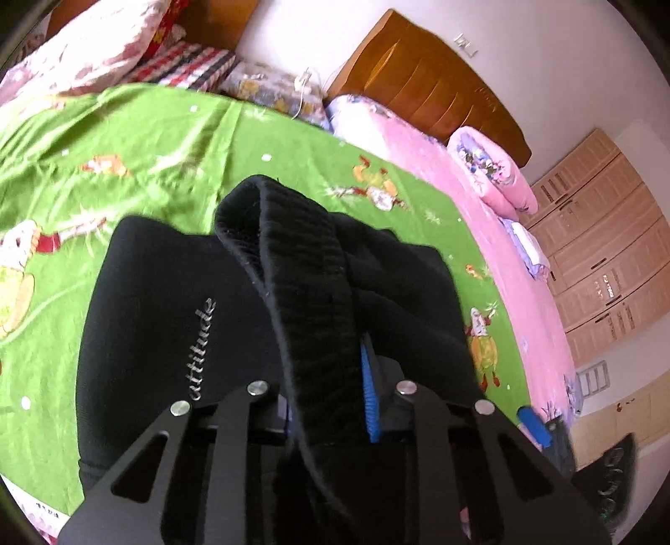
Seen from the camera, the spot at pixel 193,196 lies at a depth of 21 cm.
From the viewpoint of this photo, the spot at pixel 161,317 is 12 cm away.
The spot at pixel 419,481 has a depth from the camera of 4 cm.
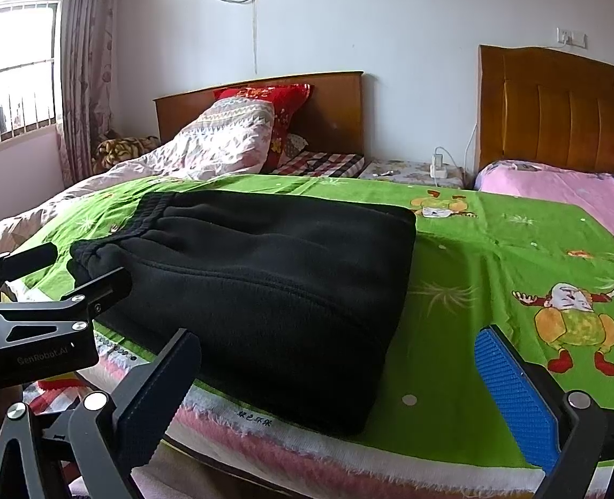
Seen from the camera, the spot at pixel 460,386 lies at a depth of 19 cm.
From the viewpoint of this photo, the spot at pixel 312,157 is 169 cm away.
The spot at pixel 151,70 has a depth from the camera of 197 cm.
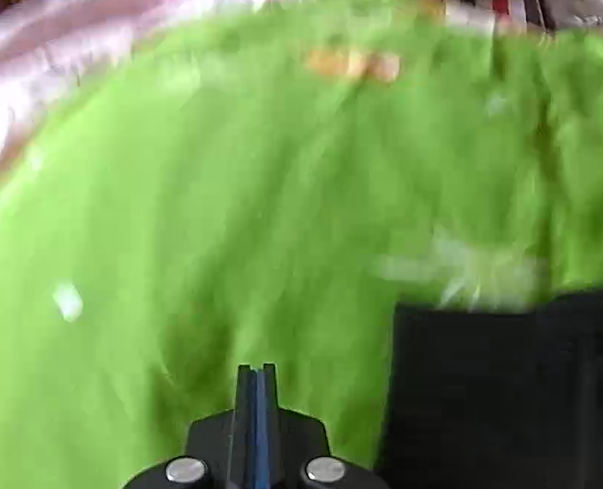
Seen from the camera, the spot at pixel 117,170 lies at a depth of 20 cm.
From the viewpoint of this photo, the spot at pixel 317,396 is 13 cm away.
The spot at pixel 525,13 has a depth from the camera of 90 cm.
